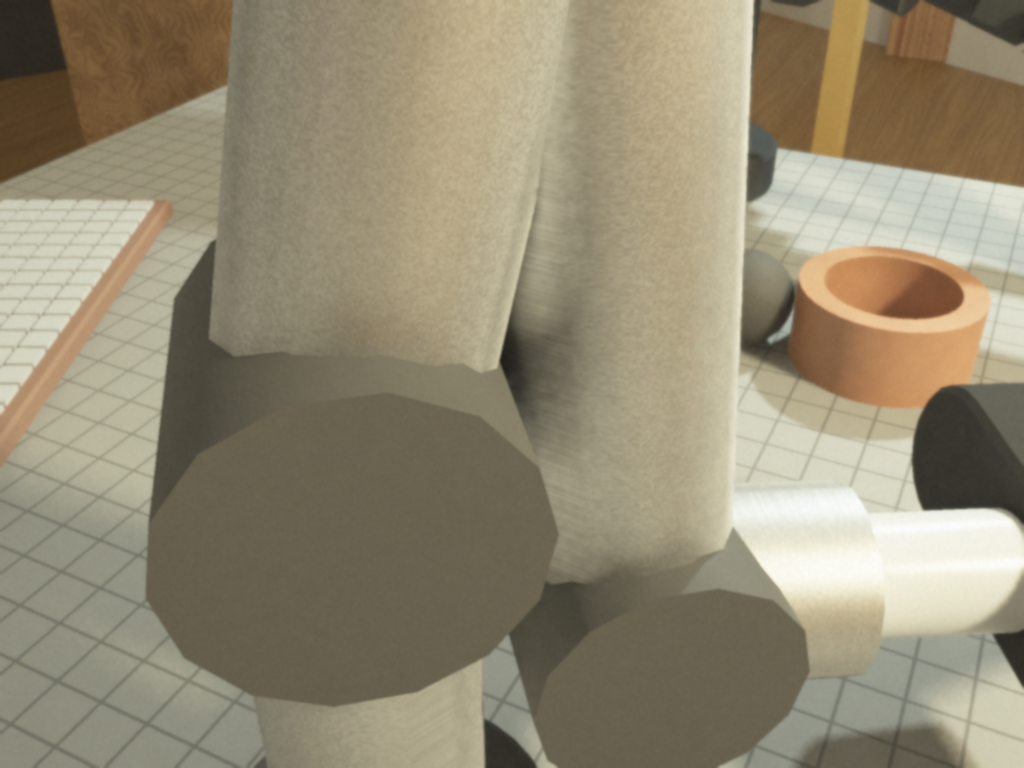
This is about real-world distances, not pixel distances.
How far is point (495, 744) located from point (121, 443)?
0.298 meters

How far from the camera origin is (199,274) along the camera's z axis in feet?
0.833

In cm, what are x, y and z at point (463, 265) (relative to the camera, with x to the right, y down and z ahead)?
(-0.9, -2.2, 19.7)

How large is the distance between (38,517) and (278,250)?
1.228ft

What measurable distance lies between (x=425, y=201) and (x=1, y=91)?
355.7 centimetres

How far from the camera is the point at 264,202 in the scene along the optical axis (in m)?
0.190

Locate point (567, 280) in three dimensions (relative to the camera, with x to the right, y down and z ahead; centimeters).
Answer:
(1.2, -2.2, 22.3)

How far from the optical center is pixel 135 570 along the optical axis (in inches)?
18.72

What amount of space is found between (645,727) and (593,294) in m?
0.143

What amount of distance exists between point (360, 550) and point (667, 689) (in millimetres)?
126

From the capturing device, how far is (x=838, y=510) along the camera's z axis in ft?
1.056

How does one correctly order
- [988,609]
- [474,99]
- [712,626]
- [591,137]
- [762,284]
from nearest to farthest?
[474,99] → [591,137] → [712,626] → [988,609] → [762,284]

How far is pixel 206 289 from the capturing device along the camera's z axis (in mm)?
240

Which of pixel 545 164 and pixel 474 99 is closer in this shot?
pixel 474 99

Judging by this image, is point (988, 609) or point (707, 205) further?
point (988, 609)

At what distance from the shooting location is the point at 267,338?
0.202m

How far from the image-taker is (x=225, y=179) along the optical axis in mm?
200

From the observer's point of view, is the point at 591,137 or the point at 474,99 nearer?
the point at 474,99

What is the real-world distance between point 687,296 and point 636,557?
8.1cm

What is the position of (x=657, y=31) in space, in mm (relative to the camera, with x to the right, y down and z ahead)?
(26, -63, 189)

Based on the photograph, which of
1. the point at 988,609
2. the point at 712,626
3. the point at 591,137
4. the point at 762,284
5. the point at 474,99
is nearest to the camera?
the point at 474,99

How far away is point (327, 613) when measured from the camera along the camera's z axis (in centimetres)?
21.5

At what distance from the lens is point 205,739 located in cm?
39.9
